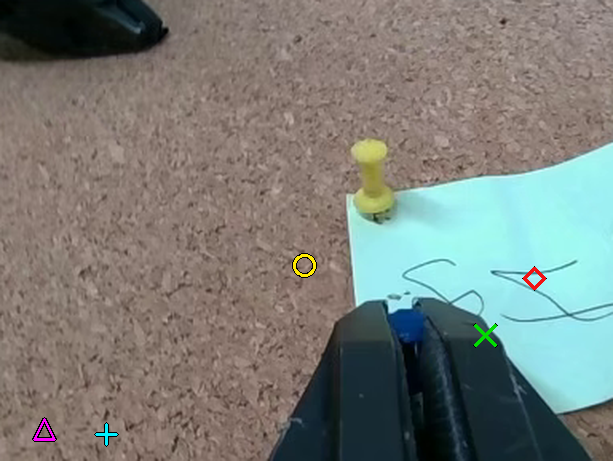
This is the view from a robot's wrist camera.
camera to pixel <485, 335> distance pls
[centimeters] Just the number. 8
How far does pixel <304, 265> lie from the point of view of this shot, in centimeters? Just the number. 12
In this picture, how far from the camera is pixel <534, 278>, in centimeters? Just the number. 11
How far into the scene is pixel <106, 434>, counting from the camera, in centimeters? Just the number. 10
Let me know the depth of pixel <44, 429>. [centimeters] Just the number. 11
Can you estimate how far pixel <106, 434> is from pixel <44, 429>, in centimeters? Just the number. 1
